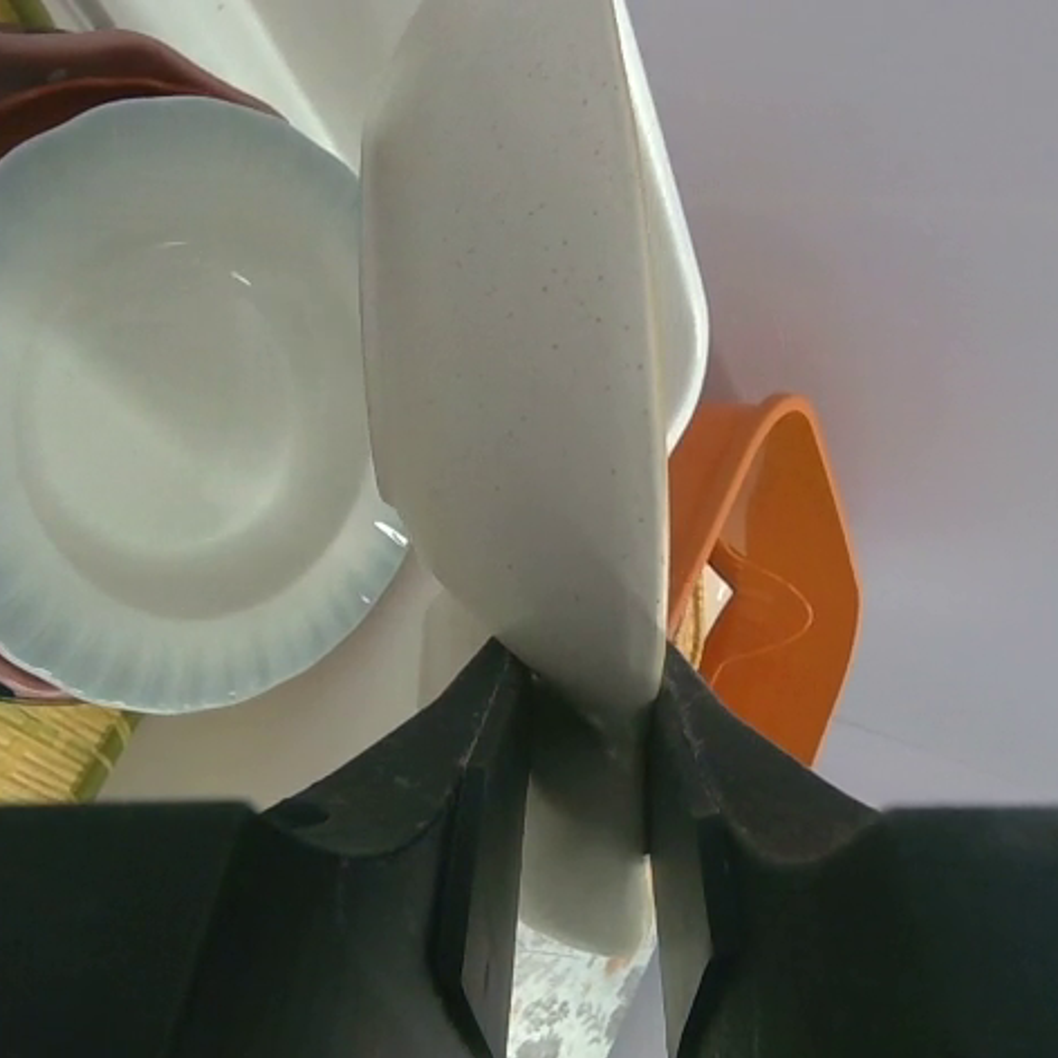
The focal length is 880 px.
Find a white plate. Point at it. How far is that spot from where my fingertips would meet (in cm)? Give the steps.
Where the fingertips would meet: at (586, 652), depth ≈ 14.9 cm
White plate: at (146, 505), depth ≈ 27.1 cm
Ahead = object depth − fingertip depth = 27.1 − 14.9 = 12.2 cm
Right of the fingertips ≈ -13.8 cm
Down from the fingertips ≈ -3.1 cm
Distance = √(ahead² + right² + down²) = √(12.2² + (-13.8)² + (-3.1)²) = 18.7 cm
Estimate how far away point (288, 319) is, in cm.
28.7
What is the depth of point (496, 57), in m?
0.105
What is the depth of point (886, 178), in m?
0.415
